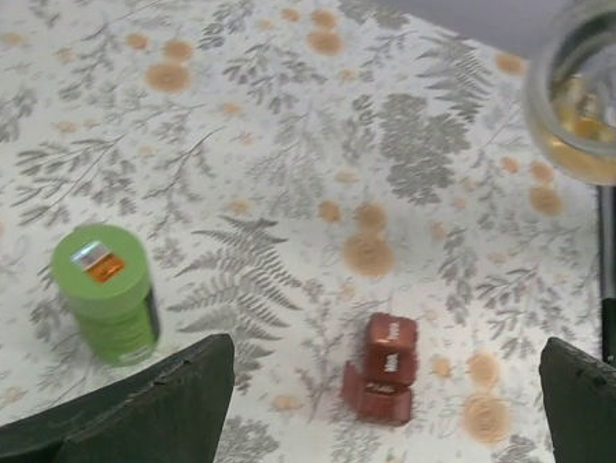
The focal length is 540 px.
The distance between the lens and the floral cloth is 52 cm.
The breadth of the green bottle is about 5 cm.
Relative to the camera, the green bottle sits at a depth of 30 cm.
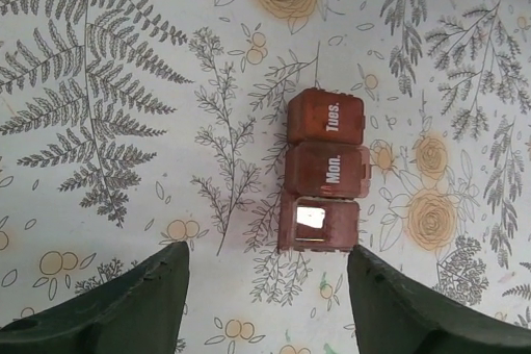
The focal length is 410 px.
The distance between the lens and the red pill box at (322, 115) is 22 cm.
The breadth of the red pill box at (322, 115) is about 3 cm.
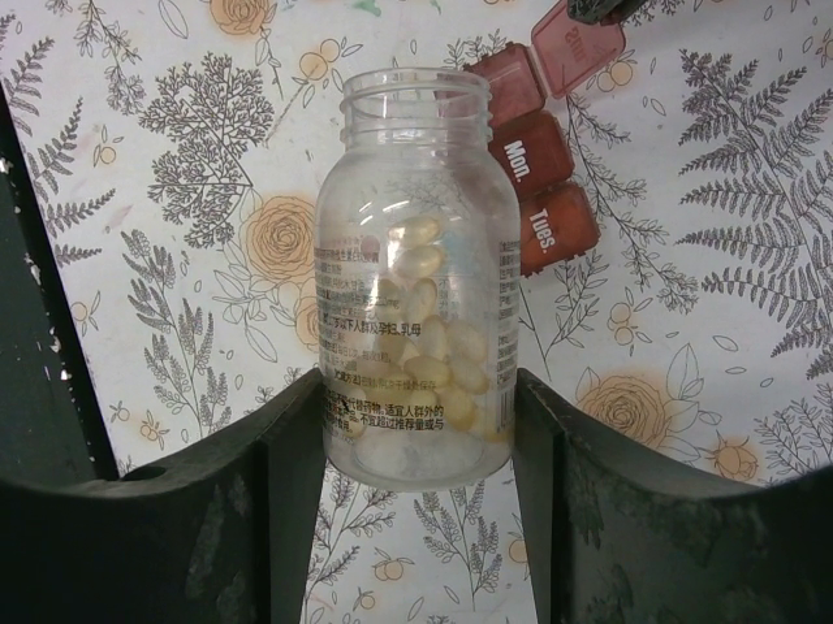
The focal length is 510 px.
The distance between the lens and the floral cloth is 23 cm.
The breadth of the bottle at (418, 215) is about 5 cm.
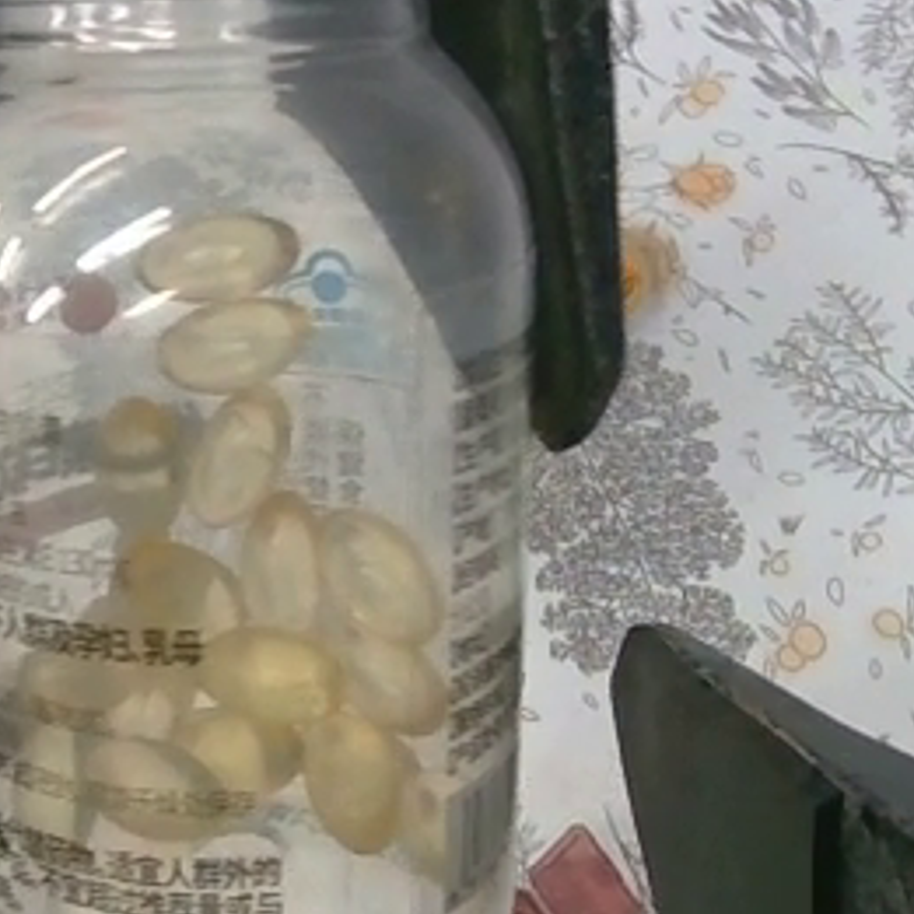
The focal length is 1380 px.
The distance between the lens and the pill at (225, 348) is 9 cm.
